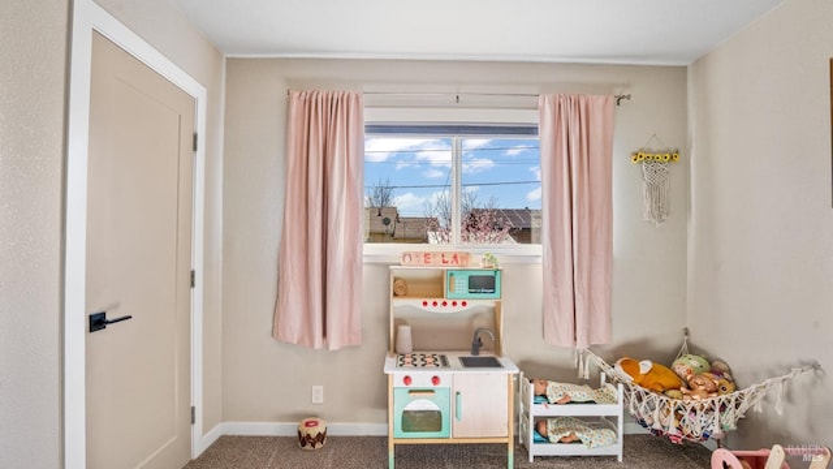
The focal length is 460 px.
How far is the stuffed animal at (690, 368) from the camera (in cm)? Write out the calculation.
Opposite edges: (674, 371), (707, 359)
True span ≈ 21.2 cm
Apparent span = sqrt((707 - 674)^2 + (371 - 359)^2) = 35 px
Depth = focal length * true span / apparent span = 460 * 21.2 / 35 = 278.6 cm
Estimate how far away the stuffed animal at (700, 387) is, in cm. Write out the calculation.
Opposite edges: (681, 389), (717, 389)
True span ≈ 19.7 cm
Apparent span = 717 - 681 = 36 px
Depth = focal length * true span / apparent span = 460 * 19.7 / 36 = 251.7 cm
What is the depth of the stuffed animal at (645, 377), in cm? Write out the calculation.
Opposite edges: (616, 362), (682, 386)
True span ≈ 41.2 cm
Apparent span = sqrt((682 - 616)^2 + (386 - 362)^2) = 70 px
Depth = focal length * true span / apparent span = 460 * 41.2 / 70 = 270.7 cm
